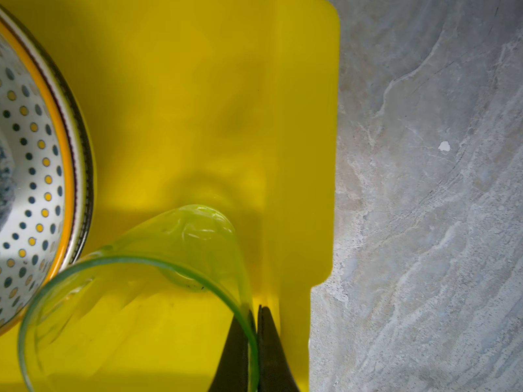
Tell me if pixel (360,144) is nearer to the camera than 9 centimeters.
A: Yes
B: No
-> B
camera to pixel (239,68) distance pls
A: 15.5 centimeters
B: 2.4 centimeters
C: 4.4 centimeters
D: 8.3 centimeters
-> A
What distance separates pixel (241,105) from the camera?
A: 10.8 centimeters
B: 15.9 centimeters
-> B
